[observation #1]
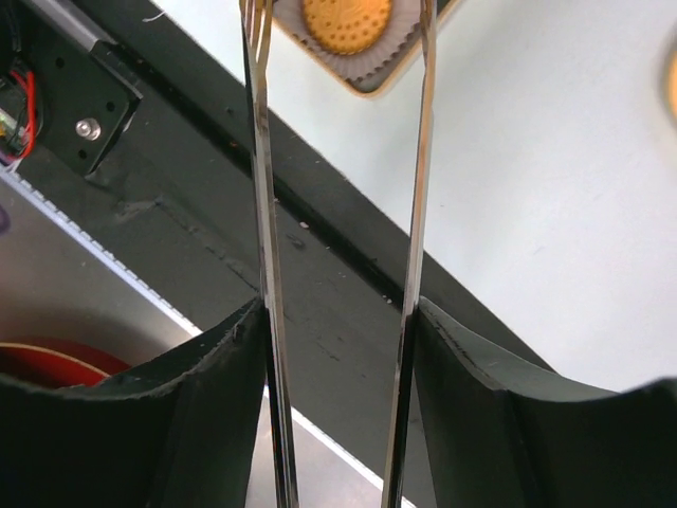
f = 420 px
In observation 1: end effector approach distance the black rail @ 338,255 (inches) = 4
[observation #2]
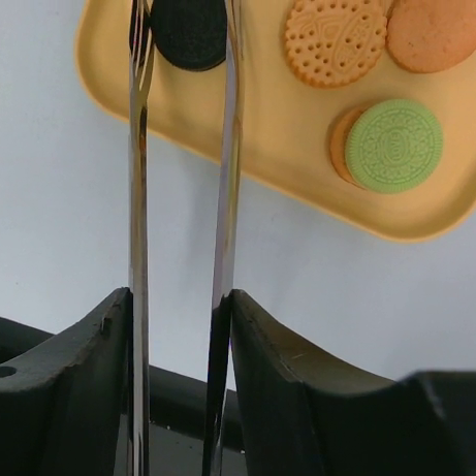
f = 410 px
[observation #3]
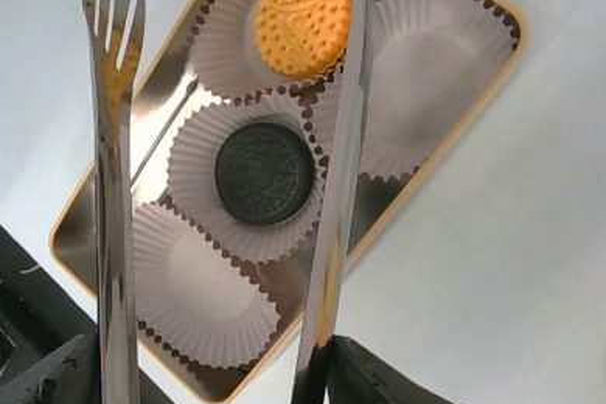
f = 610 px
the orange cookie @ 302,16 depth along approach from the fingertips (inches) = 6
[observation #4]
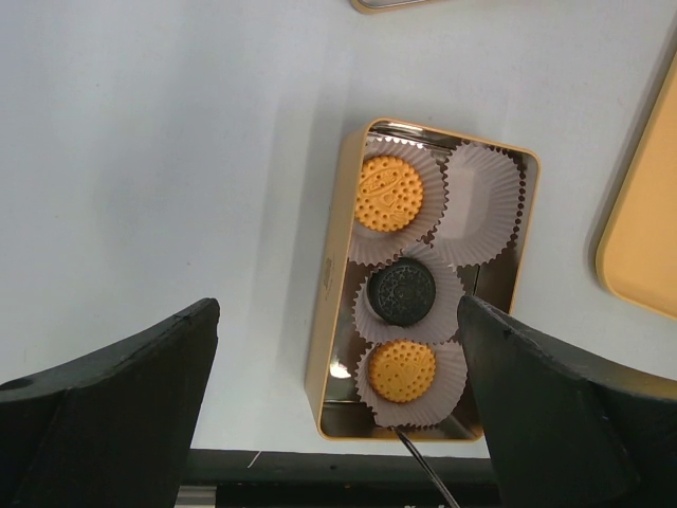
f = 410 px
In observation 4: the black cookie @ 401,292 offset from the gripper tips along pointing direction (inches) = 3
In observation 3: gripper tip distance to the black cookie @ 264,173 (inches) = 6
